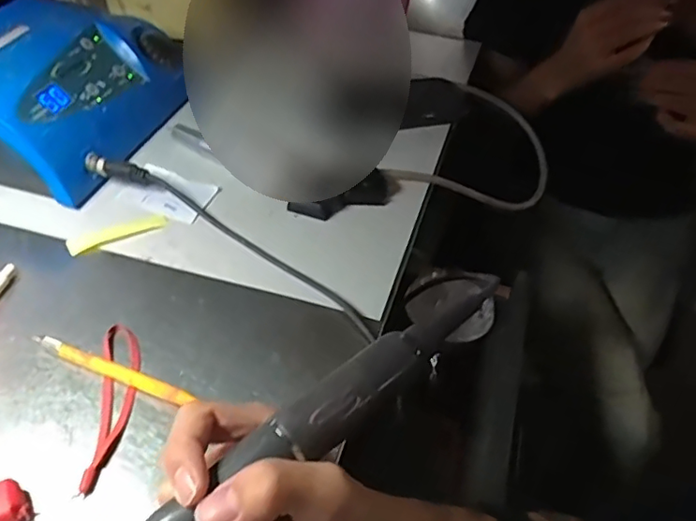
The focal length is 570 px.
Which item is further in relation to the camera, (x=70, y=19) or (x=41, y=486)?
(x=70, y=19)

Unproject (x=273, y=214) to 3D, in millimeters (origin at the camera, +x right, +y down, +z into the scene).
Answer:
(-63, -37, 480)

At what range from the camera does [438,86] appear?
637 millimetres

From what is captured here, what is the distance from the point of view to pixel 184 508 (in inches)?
8.11

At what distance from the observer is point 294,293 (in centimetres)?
40.8

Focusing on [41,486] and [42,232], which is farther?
[42,232]

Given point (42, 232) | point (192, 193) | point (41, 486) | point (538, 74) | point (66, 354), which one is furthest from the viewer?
point (538, 74)

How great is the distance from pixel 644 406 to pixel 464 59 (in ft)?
1.592

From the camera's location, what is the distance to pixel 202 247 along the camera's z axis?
441 millimetres

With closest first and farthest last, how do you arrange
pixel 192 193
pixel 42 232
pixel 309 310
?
pixel 309 310 → pixel 42 232 → pixel 192 193

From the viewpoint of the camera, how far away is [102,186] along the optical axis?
1.567 feet

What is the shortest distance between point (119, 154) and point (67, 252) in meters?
0.106

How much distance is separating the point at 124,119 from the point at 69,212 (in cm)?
10.1

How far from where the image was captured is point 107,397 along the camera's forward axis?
0.330m

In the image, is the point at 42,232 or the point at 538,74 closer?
the point at 42,232

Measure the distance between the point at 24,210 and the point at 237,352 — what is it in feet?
0.777

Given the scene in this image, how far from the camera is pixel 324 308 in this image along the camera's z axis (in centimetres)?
39.9

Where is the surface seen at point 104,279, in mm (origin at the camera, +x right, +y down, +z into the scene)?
(-175, 15, 406)

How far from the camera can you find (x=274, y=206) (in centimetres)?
48.4

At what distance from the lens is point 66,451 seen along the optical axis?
304 millimetres

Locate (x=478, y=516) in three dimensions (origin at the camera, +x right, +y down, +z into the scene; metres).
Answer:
(0.074, 0.146, 0.313)

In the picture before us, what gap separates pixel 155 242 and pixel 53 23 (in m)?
0.238

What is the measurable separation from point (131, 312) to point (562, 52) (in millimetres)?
591
